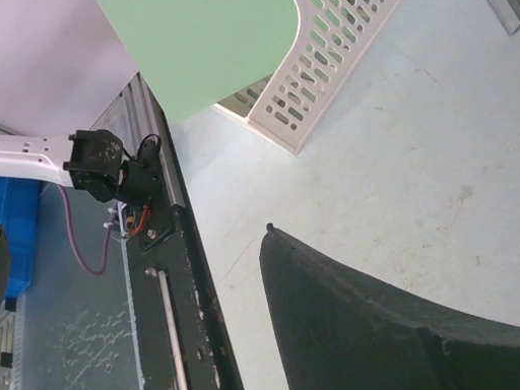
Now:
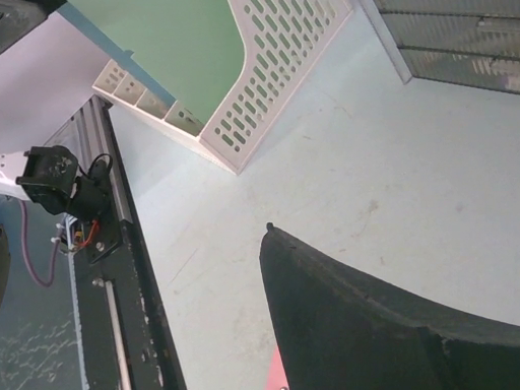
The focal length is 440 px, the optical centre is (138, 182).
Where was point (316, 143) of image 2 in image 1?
[391, 115]
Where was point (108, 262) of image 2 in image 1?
[160, 250]
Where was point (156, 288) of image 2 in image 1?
[211, 280]
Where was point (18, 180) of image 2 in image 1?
[66, 165]
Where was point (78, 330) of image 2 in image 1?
[133, 321]
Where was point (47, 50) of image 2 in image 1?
[88, 26]
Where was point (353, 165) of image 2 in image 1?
[439, 141]
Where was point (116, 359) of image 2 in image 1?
[171, 354]
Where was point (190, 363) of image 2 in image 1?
[248, 365]
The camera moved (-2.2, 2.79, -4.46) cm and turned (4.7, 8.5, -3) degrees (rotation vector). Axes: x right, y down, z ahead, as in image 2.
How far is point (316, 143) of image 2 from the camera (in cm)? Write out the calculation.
Same point in image 1: (391, 115)
Lens distortion: small
Corrected for the turn = (391, 115) rotated by (-4.7, -8.5, 3) degrees = (311, 166)
Parallax in y = 166 - 143 = 23 px
Pixels from centre = 166 - 182 = -16 px
Depth = (focal length * move down - pixels from centre * move ahead) / parallax = (440 * 2.79 - (-16) * (-4.46)) / 23 = (1227.6 - 71.36) / 23 = 1156.24 / 23 = 50.3 cm
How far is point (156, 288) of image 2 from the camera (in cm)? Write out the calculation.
Same point in image 1: (211, 280)
Lens distortion: small
Corrected for the turn = (211, 280) rotated by (-4.7, -8.5, 3) degrees = (140, 319)
Parallax in y = 319 - 288 = 31 px
Pixels from centre = 319 - 182 = 137 px
Depth = (focal length * move down - pixels from centre * move ahead) / parallax = (440 * 2.79 - 137 * (-4.46)) / 31 = (1227.6 - (-611.02)) / 31 = 1838.62 / 31 = 59.3 cm
